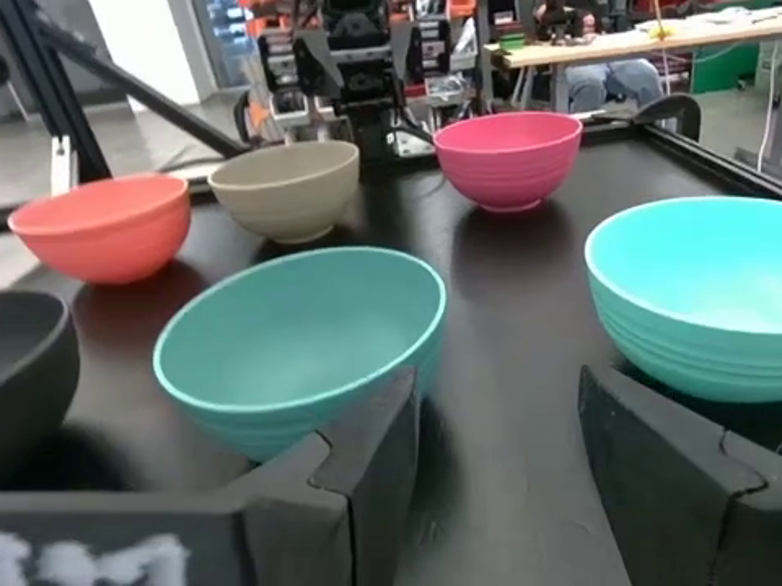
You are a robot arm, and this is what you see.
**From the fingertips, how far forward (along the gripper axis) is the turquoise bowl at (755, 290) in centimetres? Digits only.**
20.7

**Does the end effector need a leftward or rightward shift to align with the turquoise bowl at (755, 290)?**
right

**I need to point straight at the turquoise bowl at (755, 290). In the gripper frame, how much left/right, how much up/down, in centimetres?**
right: 17.9, down: 5.4

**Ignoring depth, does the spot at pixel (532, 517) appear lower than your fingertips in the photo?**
yes

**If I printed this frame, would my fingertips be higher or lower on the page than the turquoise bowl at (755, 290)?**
lower

